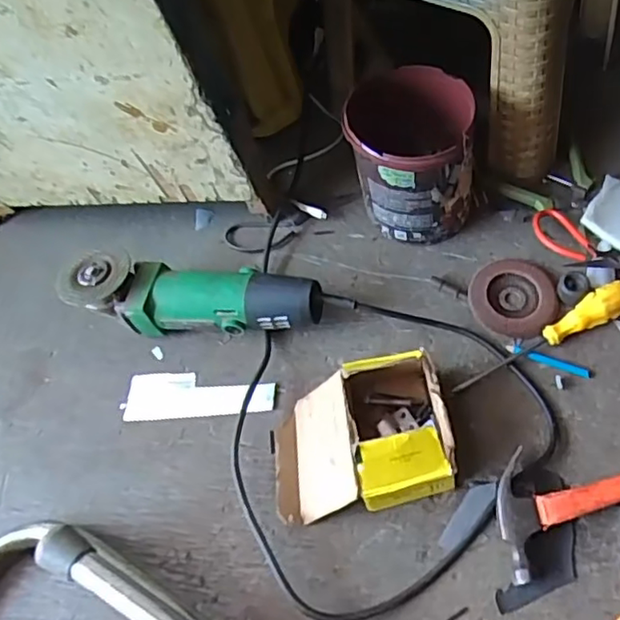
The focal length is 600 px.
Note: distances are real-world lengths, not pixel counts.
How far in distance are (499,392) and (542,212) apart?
225 mm

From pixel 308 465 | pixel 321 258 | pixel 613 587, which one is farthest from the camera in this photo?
pixel 321 258

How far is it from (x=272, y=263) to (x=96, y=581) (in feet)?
1.123

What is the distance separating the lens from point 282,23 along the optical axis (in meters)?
0.766

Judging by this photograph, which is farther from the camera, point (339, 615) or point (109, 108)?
point (109, 108)

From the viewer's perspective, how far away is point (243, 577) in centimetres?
56.7

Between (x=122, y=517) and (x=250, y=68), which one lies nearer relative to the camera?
(x=122, y=517)

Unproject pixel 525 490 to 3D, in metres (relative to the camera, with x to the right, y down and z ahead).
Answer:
(0.195, 0.159, 0.542)

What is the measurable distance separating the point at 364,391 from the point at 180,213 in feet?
1.134

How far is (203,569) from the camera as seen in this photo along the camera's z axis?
1.898 feet

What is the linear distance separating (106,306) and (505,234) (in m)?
0.444

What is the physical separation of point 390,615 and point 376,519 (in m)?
0.072

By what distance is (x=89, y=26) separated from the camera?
51.1 cm

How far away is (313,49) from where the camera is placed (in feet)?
2.726

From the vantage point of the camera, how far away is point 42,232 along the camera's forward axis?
0.806 m

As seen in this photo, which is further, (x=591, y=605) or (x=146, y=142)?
(x=146, y=142)

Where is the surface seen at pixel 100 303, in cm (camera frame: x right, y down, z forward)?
(-20.8, -1.3, 66.3)

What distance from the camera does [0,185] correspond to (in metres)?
0.748

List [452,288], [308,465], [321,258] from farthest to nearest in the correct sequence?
[321,258] > [452,288] > [308,465]

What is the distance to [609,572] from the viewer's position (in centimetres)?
49.5

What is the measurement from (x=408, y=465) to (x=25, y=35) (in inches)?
19.28

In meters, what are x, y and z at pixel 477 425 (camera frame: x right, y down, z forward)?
(0.162, 0.108, 0.574)

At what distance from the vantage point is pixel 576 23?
2.554ft
